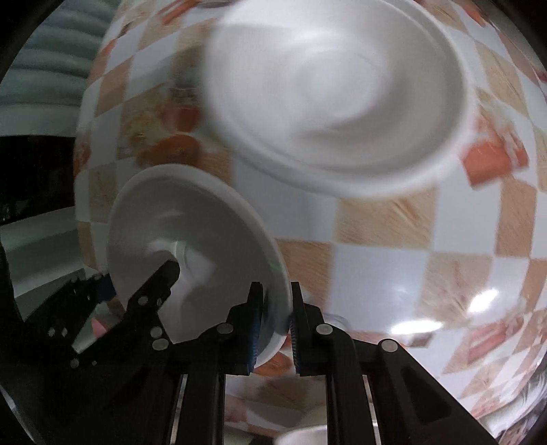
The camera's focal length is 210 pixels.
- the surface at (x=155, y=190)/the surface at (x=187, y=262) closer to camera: the surface at (x=155, y=190)
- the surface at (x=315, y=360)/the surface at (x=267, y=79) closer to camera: the surface at (x=315, y=360)
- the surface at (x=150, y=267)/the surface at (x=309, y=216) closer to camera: the surface at (x=309, y=216)
